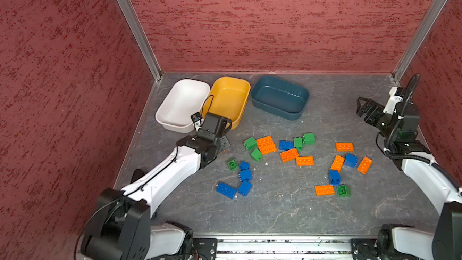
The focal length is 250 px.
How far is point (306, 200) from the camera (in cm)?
86.3
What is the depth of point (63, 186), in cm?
70.0
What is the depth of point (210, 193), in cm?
87.7
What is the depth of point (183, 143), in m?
0.615
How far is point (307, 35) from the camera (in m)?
1.093
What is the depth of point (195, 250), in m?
0.756
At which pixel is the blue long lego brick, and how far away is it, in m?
(224, 189), 0.866 m
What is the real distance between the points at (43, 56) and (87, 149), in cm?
31.1
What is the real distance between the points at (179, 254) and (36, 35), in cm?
65.2
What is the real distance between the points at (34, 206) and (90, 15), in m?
0.562
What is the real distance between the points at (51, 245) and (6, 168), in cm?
26.8
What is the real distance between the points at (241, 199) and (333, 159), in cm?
36.8
